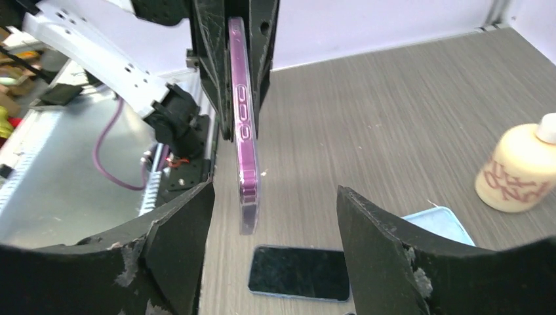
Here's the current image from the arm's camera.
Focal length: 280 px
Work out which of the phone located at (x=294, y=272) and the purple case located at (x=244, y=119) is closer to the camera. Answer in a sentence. Between the phone located at (x=294, y=272) and the purple case located at (x=244, y=119), the lens is nearest to the purple case.
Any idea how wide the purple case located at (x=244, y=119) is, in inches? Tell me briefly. The purple case located at (x=244, y=119) measures 0.4 inches across.
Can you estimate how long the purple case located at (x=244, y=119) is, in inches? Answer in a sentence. The span of the purple case located at (x=244, y=119) along its longest direction is 5.9 inches.
